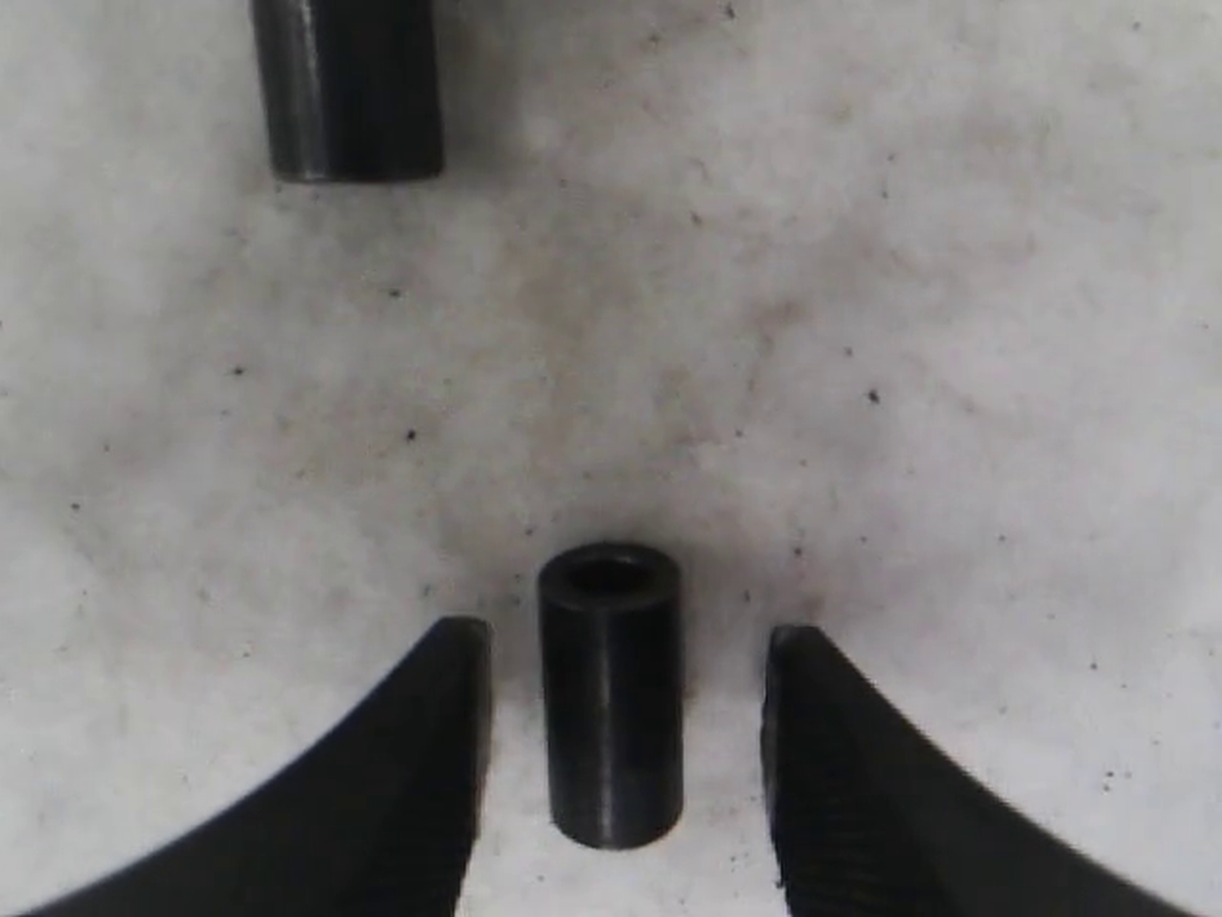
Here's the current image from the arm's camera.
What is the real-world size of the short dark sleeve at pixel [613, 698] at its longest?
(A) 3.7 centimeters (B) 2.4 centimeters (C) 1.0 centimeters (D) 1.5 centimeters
(A) 3.7 centimeters
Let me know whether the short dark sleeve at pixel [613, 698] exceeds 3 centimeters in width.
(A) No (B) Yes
(A) No
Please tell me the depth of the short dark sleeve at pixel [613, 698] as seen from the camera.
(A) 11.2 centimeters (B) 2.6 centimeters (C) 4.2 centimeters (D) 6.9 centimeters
(A) 11.2 centimeters
